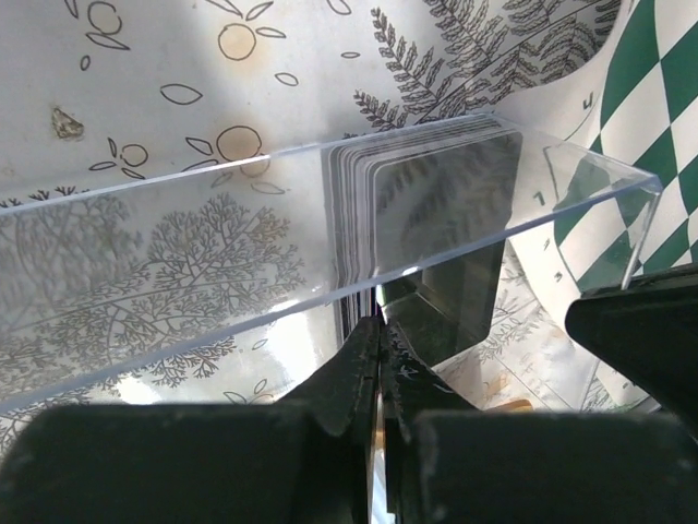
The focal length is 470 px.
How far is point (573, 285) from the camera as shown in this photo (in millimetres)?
230

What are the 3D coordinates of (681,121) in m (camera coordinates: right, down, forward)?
(0.151, -0.064, 0.201)

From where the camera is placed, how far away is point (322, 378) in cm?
9.3

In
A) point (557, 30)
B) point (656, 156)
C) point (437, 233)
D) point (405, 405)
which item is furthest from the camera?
point (656, 156)

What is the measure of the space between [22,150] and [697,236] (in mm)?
325

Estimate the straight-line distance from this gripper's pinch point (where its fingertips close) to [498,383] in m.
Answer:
0.132

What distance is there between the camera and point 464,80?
0.465 ft

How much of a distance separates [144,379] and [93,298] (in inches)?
1.29

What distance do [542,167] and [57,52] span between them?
0.112 meters

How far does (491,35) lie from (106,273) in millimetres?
127

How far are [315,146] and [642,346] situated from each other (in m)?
0.104

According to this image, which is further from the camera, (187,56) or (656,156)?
(656,156)

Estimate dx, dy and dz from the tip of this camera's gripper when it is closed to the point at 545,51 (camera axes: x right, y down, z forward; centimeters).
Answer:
(5.5, -8.9, 0.0)

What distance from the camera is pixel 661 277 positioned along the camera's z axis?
0.121m

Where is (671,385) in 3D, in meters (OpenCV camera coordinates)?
(0.086, 0.033, 0.117)

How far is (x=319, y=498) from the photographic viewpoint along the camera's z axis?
0.146 feet

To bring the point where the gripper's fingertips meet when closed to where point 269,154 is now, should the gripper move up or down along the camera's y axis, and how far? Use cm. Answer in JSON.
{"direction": "up", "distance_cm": 4.9}

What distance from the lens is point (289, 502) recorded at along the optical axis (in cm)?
3.2

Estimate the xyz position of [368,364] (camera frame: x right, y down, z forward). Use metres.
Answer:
(0.004, 0.022, 0.101)

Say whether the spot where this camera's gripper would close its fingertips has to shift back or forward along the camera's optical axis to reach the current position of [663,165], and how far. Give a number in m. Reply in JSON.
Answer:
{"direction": "forward", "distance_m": 0.063}

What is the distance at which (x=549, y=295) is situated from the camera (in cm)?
22.4

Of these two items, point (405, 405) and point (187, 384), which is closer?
point (405, 405)

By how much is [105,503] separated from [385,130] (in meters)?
0.124

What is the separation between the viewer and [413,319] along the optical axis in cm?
17.4

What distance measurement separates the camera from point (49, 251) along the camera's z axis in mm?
115

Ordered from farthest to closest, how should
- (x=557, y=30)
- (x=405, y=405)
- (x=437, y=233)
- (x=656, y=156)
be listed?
(x=656, y=156) → (x=557, y=30) → (x=437, y=233) → (x=405, y=405)
